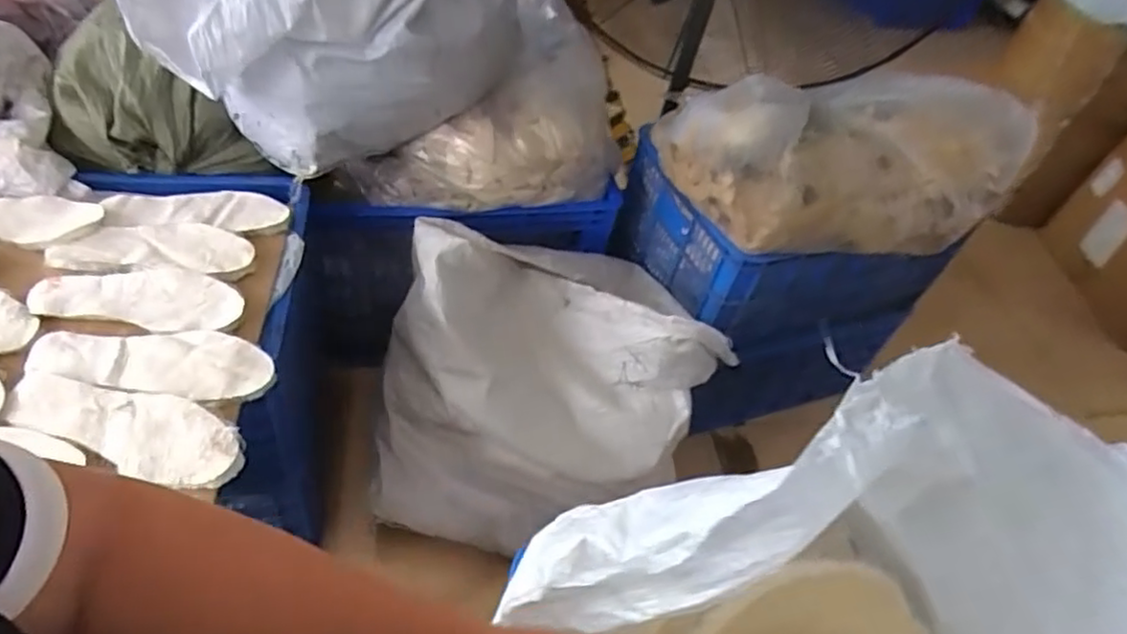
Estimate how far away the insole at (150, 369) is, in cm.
81.8
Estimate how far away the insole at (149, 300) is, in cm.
87.8
